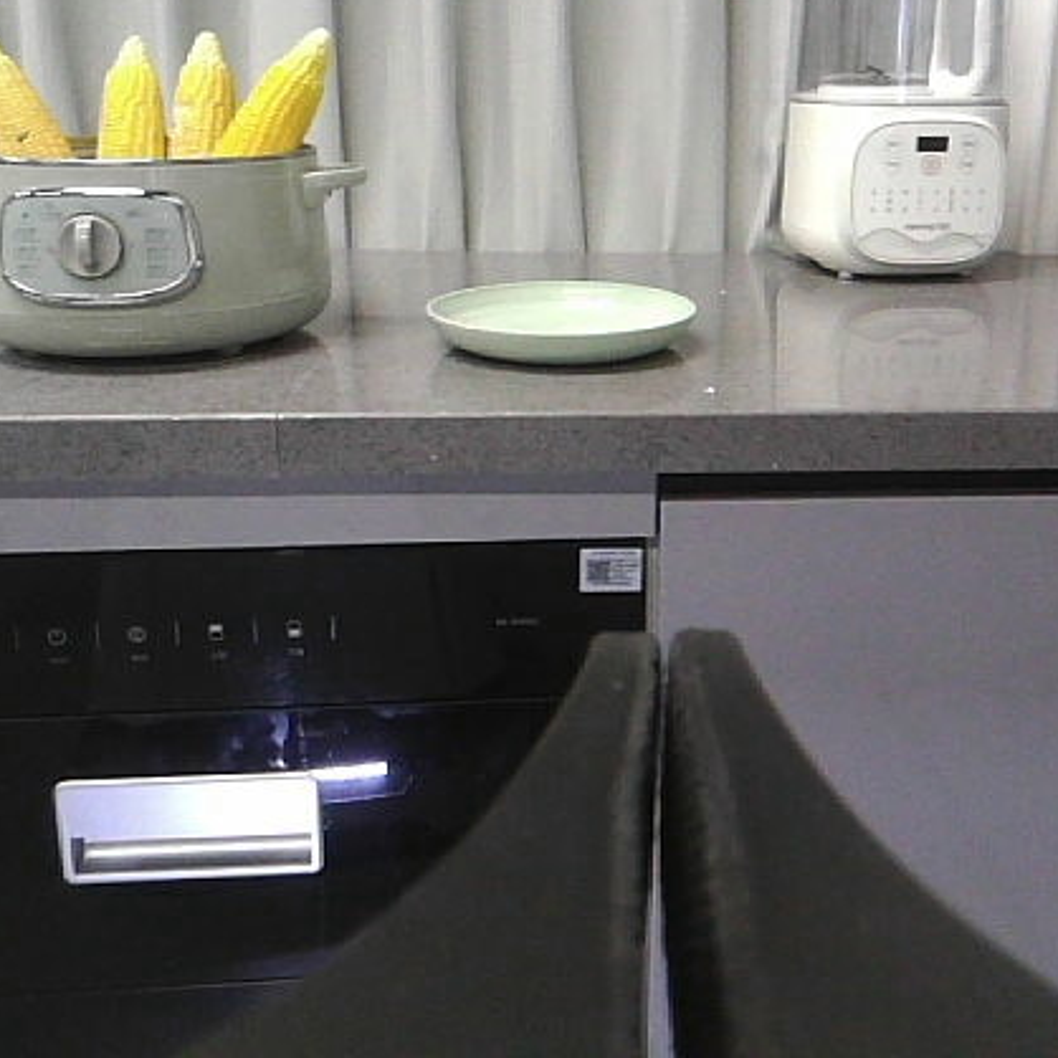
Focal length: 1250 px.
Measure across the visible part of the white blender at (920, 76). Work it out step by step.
True span ~ 21.0 cm
Endpoints: (798, 70), (1000, 80)
Apparent span = sqrt((1000 - 798)**2 + (80 - 70)**2) = 202 px
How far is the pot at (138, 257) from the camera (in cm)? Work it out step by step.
True span ~ 12.4 cm
Endpoints: (137, 356), (139, 161)
Apparent span = sqrt((139 - 137)**2 + (356 - 161)**2) = 195 px
Distance from the camera = focal length * true span / apparent span = 1250 * 12.4 / 195 = 79.5 cm
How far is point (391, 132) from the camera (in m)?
1.32
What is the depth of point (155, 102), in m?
0.96
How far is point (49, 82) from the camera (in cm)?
125.4
